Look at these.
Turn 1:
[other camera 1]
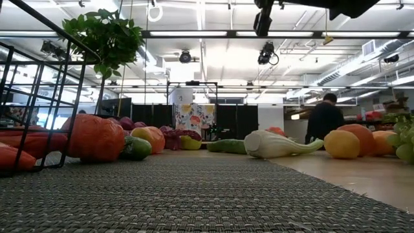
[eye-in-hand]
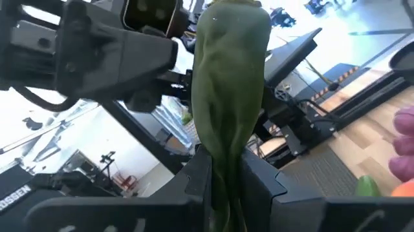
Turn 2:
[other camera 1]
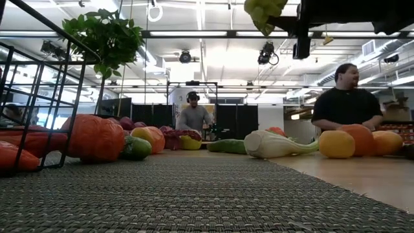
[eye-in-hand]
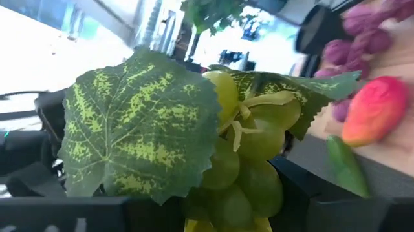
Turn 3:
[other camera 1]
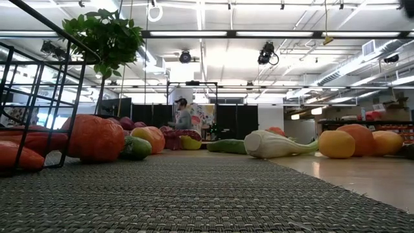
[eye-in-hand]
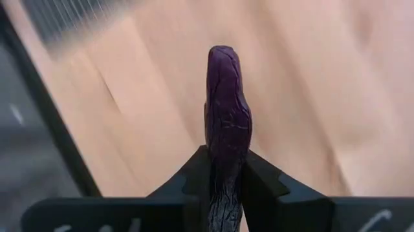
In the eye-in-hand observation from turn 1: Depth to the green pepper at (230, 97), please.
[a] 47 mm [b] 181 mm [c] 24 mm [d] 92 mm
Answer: d
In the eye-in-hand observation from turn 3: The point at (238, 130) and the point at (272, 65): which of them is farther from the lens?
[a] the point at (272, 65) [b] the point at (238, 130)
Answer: a
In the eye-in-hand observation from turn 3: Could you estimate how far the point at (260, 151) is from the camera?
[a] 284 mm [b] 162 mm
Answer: b
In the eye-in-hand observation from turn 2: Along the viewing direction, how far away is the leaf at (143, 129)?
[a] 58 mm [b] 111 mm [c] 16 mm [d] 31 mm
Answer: a
